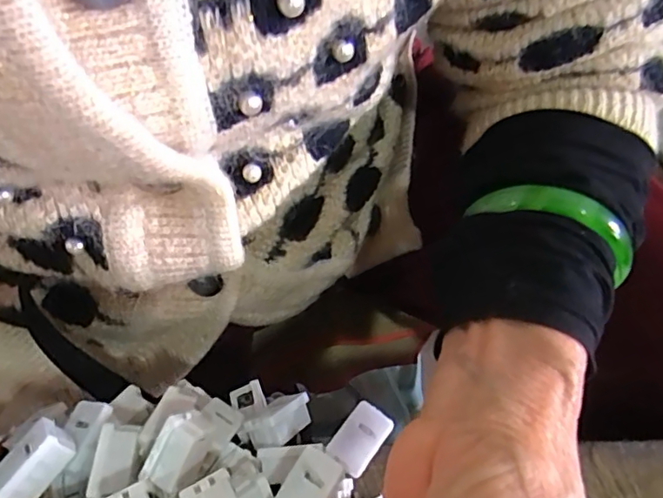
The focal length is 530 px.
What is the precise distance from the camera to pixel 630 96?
0.795 ft

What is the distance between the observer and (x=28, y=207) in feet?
0.709

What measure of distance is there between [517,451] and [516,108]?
17.0 centimetres

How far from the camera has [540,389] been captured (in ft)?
0.535

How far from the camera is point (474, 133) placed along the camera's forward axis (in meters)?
0.276

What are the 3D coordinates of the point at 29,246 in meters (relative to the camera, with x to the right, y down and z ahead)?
(-0.129, -0.001, 0.244)

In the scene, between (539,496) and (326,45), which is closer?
(539,496)

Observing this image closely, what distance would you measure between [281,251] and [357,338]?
0.169 m

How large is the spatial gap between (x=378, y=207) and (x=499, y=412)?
0.661 ft

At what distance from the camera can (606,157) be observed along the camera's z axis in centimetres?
22.4

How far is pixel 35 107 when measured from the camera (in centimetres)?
13.5

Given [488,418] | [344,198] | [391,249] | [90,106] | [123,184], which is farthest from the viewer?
[391,249]

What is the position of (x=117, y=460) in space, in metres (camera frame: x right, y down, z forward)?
(-0.079, 0.078, 0.209)

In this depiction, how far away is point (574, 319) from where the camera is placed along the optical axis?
181mm

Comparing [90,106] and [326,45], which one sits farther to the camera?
[326,45]

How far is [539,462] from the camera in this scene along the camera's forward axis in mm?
142

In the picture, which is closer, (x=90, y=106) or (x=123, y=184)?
(x=90, y=106)

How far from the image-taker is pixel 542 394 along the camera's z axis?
161mm

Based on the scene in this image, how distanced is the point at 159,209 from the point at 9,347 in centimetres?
21.2

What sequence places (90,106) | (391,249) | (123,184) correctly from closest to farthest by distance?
(90,106) < (123,184) < (391,249)

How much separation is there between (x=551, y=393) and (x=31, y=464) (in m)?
0.180

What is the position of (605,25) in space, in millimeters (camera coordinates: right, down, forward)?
(119, -97, 218)

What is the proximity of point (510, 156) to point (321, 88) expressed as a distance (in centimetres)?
9.5
